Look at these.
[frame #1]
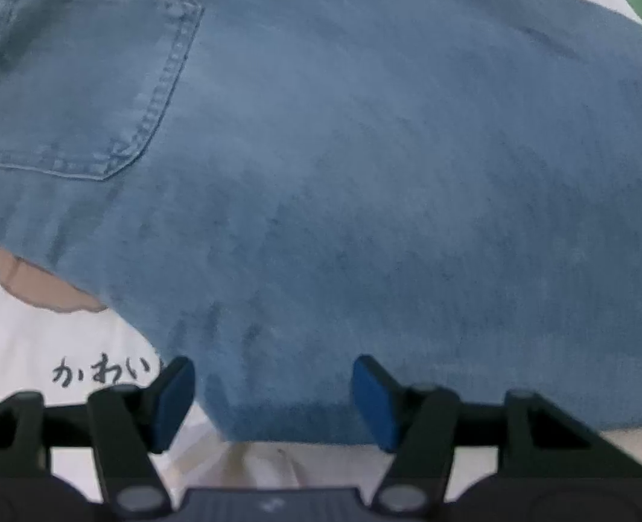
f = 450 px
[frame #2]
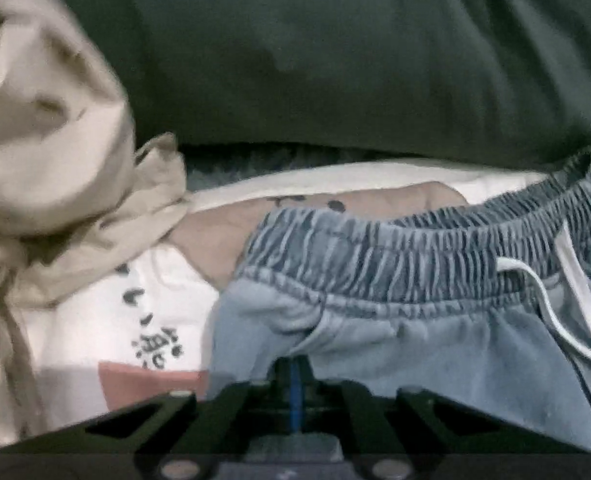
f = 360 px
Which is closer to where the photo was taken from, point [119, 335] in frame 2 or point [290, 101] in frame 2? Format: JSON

{"result": "point [119, 335] in frame 2"}

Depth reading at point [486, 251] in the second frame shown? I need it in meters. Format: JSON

{"result_m": 0.161}

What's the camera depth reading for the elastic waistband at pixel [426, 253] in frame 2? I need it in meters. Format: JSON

{"result_m": 0.152}

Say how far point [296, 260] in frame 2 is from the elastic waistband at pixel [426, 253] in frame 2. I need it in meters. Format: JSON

{"result_m": 0.058}

